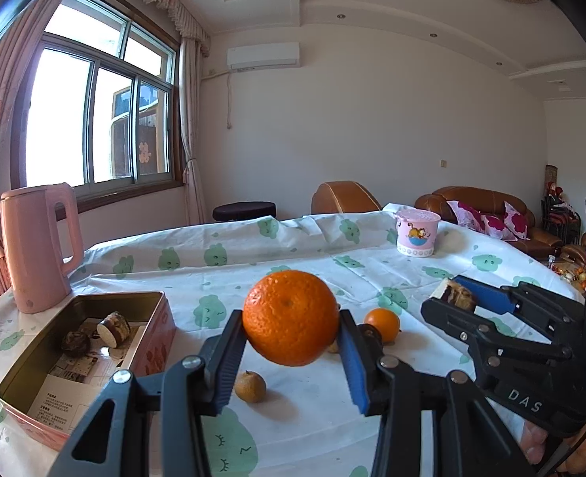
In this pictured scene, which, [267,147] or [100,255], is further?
[267,147]

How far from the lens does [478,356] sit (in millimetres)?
85

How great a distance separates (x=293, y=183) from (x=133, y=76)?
6.328ft

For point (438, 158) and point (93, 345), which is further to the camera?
point (438, 158)

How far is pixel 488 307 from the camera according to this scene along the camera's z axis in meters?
0.132

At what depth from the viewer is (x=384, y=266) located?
1.345 ft

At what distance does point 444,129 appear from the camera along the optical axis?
2.317 metres

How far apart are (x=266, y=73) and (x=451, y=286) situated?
9.231ft

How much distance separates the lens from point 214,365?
72 millimetres

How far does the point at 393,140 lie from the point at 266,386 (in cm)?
279.4

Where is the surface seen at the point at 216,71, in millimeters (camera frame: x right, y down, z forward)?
(-850, -1914, 2169)

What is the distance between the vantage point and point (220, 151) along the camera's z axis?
2441 millimetres

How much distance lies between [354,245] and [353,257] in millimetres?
49

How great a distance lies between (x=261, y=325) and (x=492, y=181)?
3.749 m

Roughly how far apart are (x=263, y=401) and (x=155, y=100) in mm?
2511

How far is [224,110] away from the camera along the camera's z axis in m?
2.327

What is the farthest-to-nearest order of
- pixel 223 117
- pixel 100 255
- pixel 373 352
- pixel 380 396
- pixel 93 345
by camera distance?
1. pixel 223 117
2. pixel 100 255
3. pixel 93 345
4. pixel 373 352
5. pixel 380 396

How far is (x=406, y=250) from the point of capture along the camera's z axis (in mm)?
467

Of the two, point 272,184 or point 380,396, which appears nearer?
point 380,396

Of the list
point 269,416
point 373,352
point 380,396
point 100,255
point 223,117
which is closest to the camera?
point 380,396

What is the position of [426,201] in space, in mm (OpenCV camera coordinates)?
(1436, -413, 2306)

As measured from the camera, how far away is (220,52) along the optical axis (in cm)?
210.1

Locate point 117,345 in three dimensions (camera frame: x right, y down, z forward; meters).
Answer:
(-0.191, 0.112, 0.192)
